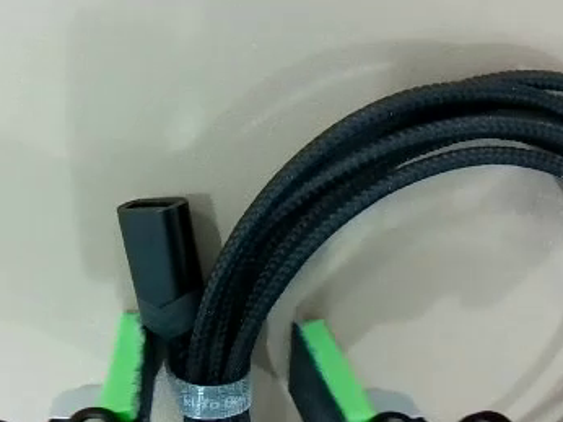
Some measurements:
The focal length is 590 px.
**Question:** From the camera, how far is the spot at pixel (210,396)? Roughly is fine. Say it as you would aloud.
**Answer:** one hundred thirty-three millimetres

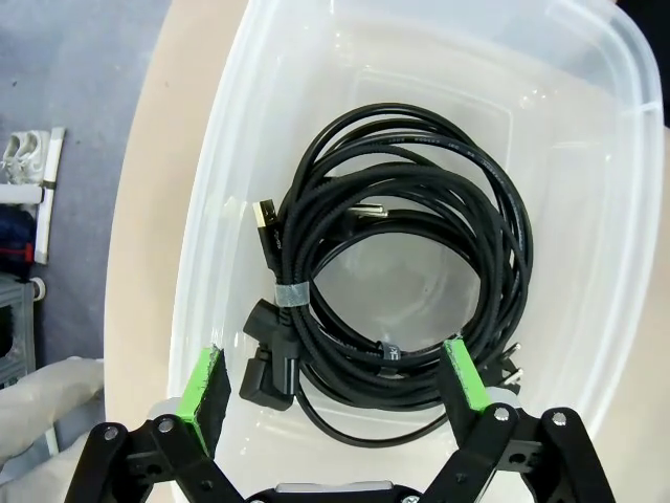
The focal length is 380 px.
**Question:** From the camera, how far is the spot at pixel (38,174)? Roughly is fine. Say it as you would aloud.
**Answer:** one thousand fifty-one millimetres

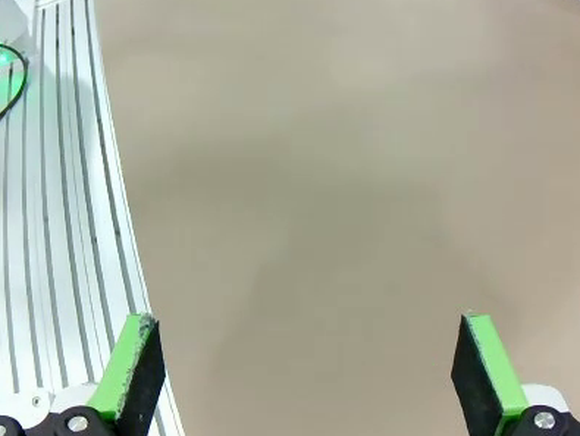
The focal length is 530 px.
**Question:** From the camera, how far is the spot at pixel (447,30)? Roughly is fine. Say it as you would aloud.
**Answer:** five hundred forty-nine millimetres

